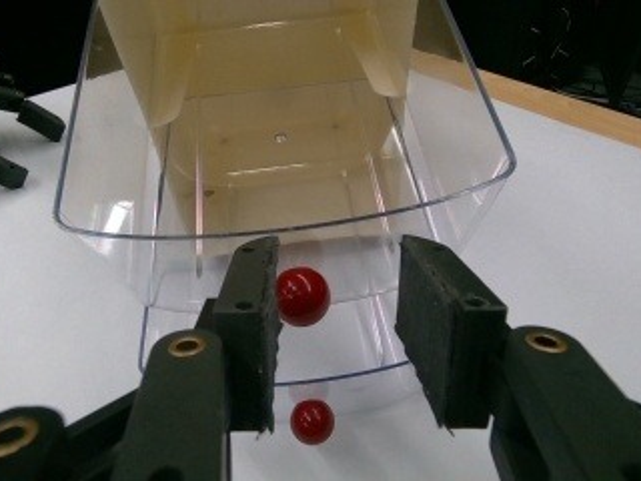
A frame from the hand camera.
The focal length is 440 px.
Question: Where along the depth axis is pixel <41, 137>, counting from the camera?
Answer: 414 mm.

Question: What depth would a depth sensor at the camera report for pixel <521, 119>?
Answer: 393 mm.

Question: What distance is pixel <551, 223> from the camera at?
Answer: 290 mm.

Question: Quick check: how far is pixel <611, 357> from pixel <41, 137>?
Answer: 487 mm.

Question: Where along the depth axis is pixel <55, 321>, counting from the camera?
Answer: 247 mm.

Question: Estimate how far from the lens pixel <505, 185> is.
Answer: 322 mm.

